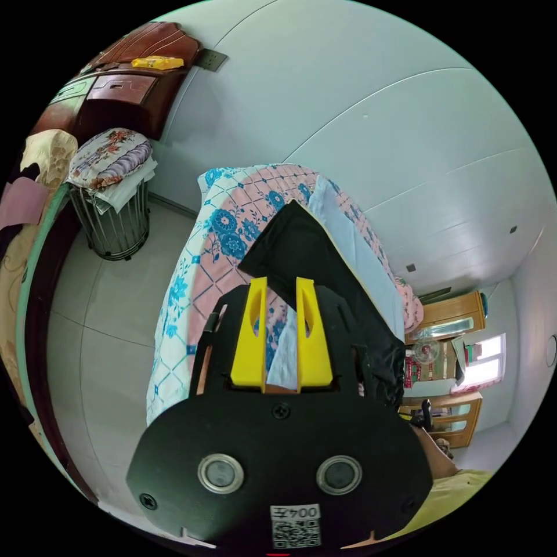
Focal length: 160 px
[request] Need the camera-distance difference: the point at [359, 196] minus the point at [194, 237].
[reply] by 64.1 centimeters
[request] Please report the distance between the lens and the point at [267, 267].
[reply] 31.6 centimeters or so.
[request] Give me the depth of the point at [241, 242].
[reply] Maybe 30.2 centimeters.
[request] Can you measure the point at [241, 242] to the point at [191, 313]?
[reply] Close to 15.9 centimeters.
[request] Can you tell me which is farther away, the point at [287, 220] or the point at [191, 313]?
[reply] I'd go with the point at [287, 220].
